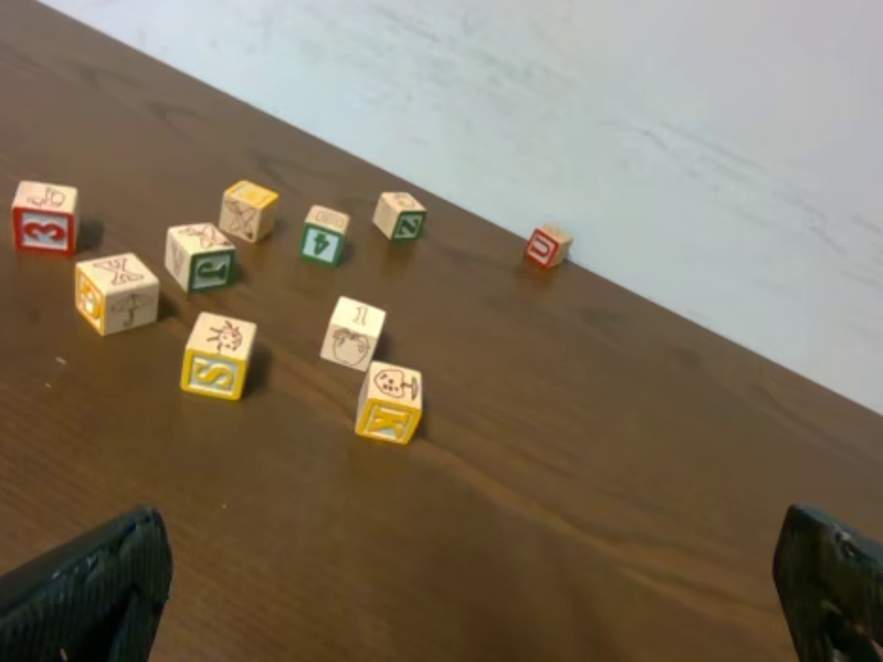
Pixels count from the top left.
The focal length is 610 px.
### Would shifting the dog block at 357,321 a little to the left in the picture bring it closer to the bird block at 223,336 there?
Yes.

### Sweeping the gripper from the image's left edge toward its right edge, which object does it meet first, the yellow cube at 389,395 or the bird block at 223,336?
The bird block.

